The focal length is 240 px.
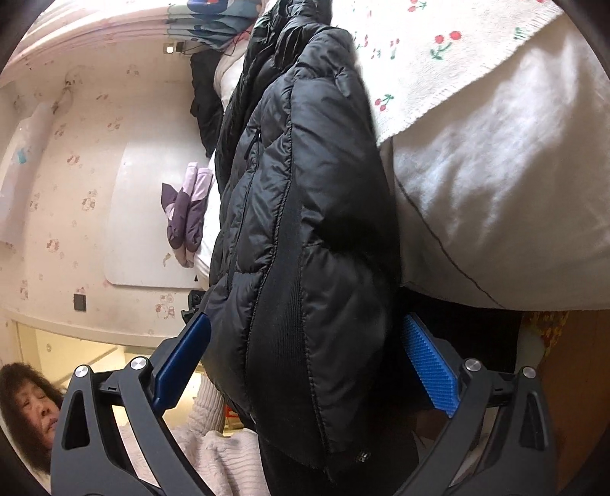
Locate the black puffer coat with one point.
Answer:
[305, 213]

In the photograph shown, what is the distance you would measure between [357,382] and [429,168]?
93 mm

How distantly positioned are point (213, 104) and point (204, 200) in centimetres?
65.1

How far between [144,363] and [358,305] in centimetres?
8.5

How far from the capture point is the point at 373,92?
0.103 meters

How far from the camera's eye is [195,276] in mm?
1054

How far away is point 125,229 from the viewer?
3.079 feet

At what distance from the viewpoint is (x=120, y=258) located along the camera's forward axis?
2.964 ft

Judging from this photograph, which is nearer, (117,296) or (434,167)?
(434,167)

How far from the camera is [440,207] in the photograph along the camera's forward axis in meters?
0.086

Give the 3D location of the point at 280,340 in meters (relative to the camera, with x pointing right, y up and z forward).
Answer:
(-0.010, -0.038, 0.090)

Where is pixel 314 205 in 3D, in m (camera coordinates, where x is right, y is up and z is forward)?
(0.004, 0.017, 0.094)

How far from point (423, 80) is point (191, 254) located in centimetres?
86.7

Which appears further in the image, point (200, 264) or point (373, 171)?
point (200, 264)

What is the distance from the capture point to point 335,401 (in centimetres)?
7.9

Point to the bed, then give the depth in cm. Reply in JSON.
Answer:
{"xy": [495, 171], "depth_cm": 5.7}

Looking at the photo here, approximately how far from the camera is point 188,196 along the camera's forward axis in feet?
2.502

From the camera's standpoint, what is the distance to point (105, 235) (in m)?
0.882

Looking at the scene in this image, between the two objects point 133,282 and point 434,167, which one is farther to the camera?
point 133,282
